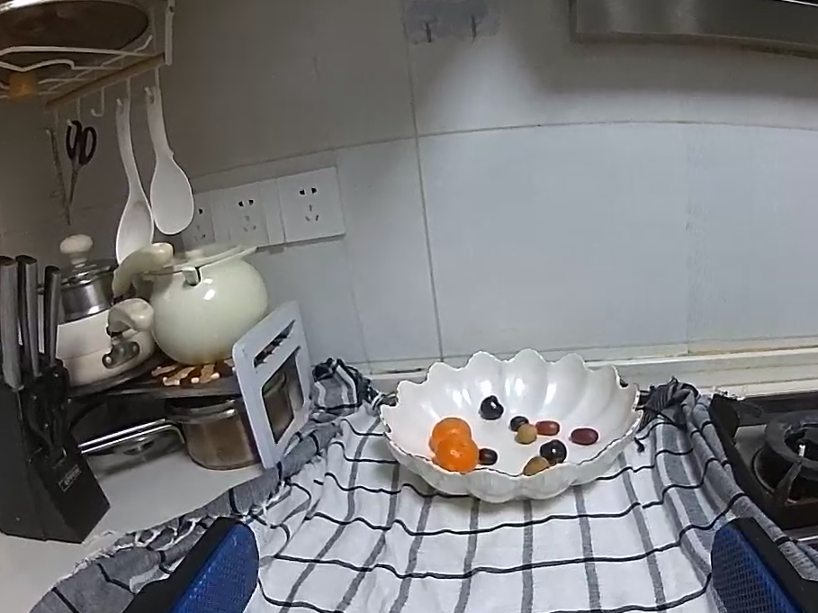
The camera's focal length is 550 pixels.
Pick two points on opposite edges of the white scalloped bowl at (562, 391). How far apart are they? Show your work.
Actual size ≈ 27.1 cm
Edges: (386, 431), (636, 421)
Size in pixels = √((636 - 386)² + (431 - 421)²) = 250 px
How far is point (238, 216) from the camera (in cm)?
68.9
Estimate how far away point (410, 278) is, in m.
0.720
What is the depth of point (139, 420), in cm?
64.9
